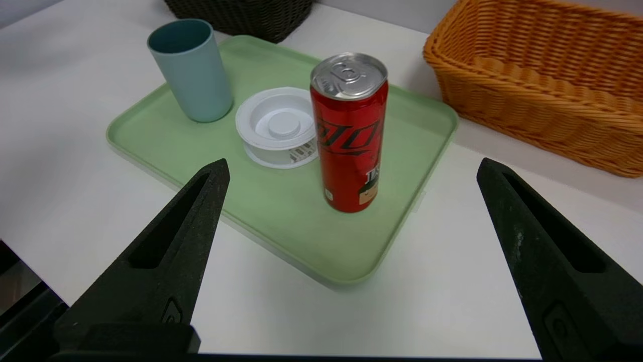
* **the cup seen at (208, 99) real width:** 6.6 cm
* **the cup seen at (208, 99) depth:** 39.5 cm
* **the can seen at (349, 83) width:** 5.2 cm
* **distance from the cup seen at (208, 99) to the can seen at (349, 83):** 23.1 cm
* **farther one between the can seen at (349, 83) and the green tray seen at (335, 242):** The green tray
